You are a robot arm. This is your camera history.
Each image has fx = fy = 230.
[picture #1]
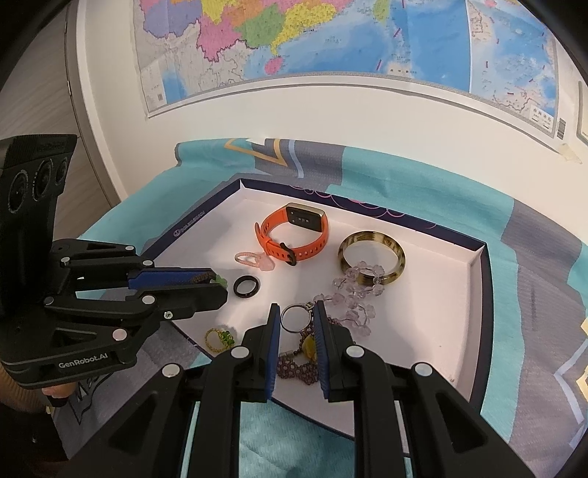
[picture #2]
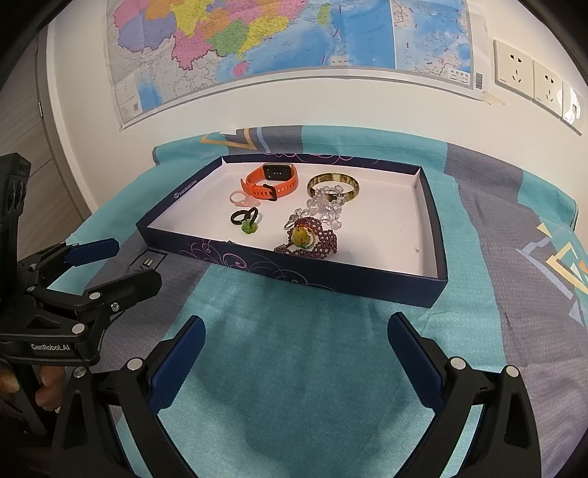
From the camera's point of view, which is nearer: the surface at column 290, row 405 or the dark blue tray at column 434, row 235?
The surface at column 290, row 405
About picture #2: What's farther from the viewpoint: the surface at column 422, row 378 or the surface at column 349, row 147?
The surface at column 349, row 147
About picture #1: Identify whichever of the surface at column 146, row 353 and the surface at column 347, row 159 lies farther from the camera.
The surface at column 347, row 159
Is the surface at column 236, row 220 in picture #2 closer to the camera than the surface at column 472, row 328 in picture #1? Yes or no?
No
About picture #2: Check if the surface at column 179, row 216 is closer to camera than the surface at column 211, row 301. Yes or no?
No
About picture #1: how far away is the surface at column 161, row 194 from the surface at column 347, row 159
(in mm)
329 mm
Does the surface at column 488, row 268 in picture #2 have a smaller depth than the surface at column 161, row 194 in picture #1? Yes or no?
Yes
